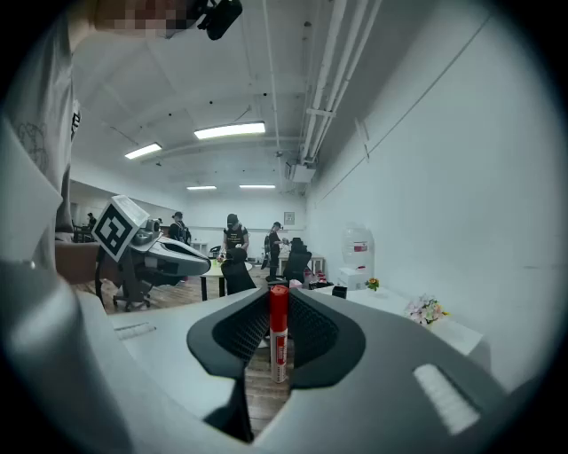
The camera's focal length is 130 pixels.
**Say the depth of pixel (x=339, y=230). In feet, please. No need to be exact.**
7 feet.

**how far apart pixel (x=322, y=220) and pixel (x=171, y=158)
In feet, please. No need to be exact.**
15 feet.

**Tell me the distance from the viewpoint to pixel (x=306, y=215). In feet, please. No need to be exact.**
17 feet.

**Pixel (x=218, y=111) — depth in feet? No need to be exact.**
6 feet.

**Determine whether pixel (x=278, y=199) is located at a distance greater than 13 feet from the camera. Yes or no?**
Yes.

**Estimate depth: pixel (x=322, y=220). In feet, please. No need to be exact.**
10 feet.

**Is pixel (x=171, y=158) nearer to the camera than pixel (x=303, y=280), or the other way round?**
Pixel (x=303, y=280).

